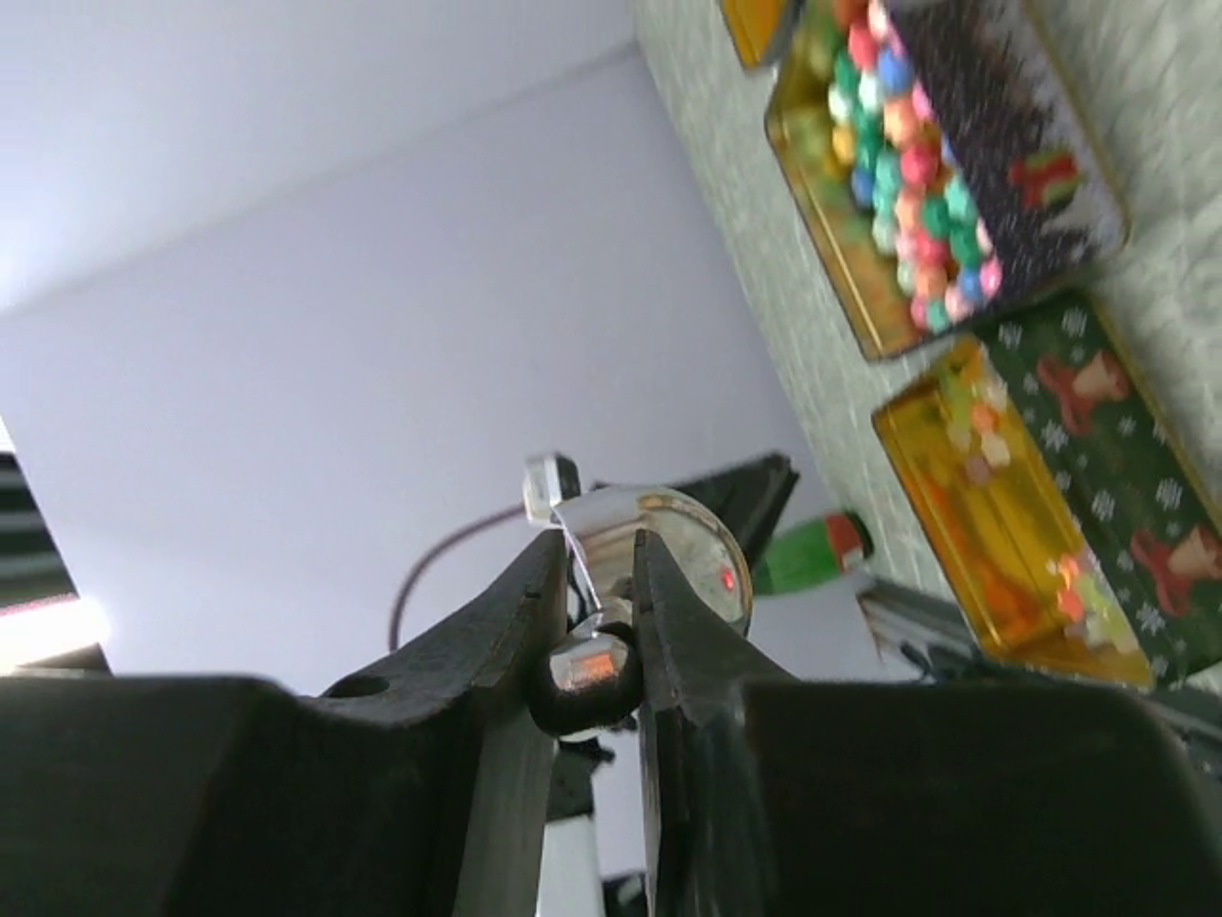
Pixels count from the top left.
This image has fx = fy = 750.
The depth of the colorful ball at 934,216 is 38.8 cm.
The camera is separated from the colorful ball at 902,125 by 38.1 cm.
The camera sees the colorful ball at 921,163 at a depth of 38.7 cm.
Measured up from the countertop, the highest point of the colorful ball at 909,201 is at 2.0 cm.
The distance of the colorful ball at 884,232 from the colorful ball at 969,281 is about 7.8 cm.
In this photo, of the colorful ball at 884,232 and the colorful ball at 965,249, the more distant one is the colorful ball at 884,232.
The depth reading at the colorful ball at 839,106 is 43.8 cm.
